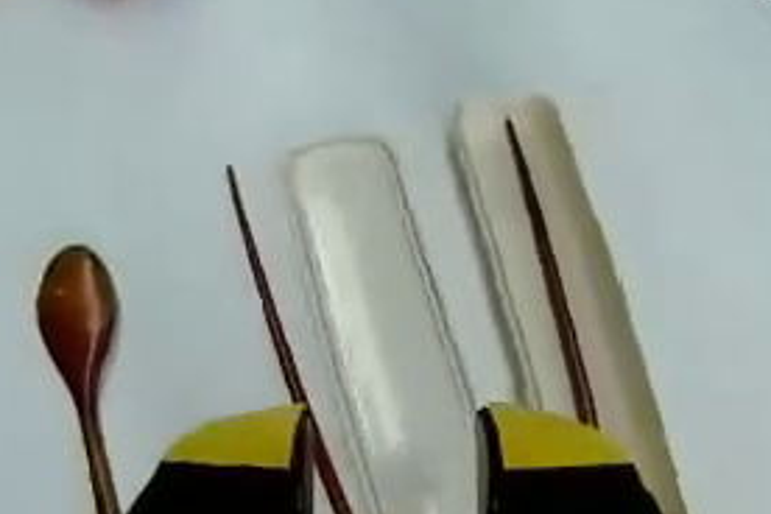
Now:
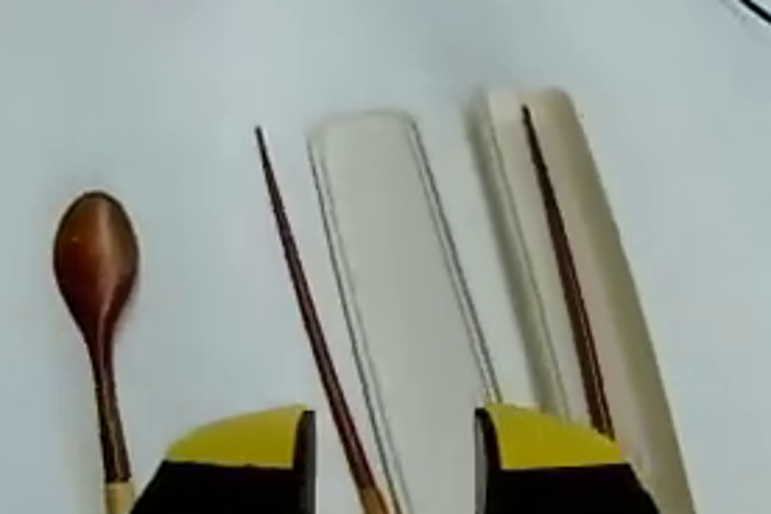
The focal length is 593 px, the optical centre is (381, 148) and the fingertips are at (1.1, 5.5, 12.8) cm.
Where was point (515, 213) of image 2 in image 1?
[498, 234]
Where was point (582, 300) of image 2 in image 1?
[571, 320]
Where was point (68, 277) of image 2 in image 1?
[52, 331]
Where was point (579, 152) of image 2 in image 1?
[565, 163]
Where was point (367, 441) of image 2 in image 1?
[347, 478]
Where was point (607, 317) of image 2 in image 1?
[598, 337]
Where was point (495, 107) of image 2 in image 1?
[475, 122]
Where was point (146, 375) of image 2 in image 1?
[131, 420]
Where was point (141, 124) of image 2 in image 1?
[116, 169]
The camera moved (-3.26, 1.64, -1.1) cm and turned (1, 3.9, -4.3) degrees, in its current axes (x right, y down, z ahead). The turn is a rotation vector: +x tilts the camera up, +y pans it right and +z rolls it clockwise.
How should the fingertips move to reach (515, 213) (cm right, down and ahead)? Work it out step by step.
In image 1: (498, 234)
Lens distortion: small
With the camera's turn undone = (498, 234) rotated by (-1, -3.9, 4.3) degrees = (450, 251)
Disparity in x = 450 - 515 = -65 px
Pixels from centre = 450 - 381 = 69 px
Depth = (focal length * move right - pixels from centre * move ahead) / disparity = (593 * (-3.26) - 69 * (-1.1)) / (-65) = (-1933.18 - (-75.9)) / (-65) = -1857.28 / (-65) = 28.6 cm
Right of the camera ≈ 6.6 cm
Down from the camera ≈ 3.2 cm
From the fingertips = (right, down, depth) - fingertips = (6.6, 3.2, 28.6) - (1.1, 5.5, 12.8) = (5.5, -2.3, 15.8) cm
Between the fingers? no
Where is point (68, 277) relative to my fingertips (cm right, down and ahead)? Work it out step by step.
In image 1: (52, 331)
Lens distortion: too large to triangulate
Depth by eye ≈ 22.4 cm
Right of the camera ≈ -13.4 cm
Down from the camera ≈ 5.5 cm
From the fingertips = (right, down, depth) - fingertips = (-13.4, 5.5, 22.4) - (1.1, 5.5, 12.8) = (-14.5, 0.0, 9.6) cm
Between the fingers? no
